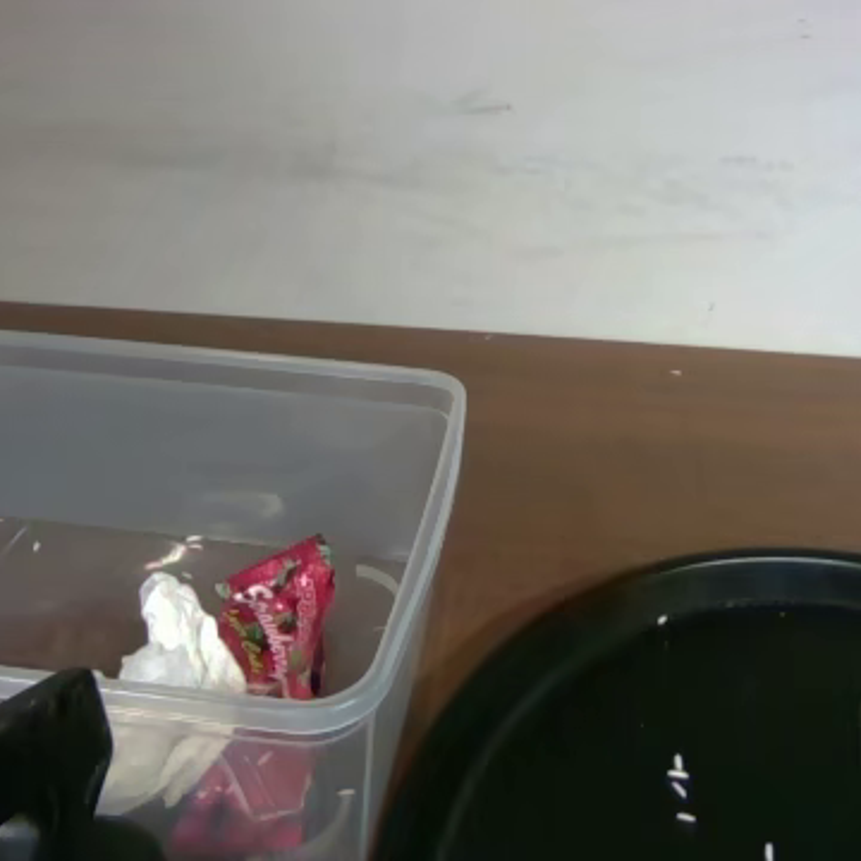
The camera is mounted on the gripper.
how far do the fingers have to go forward to get to the white tissue
In cm, please.
=> 14.3
Should the TCP slide left or right to align with the white tissue?
=> left
right shift needed to reach the red shiny wrapper? (Y/N)
=> N
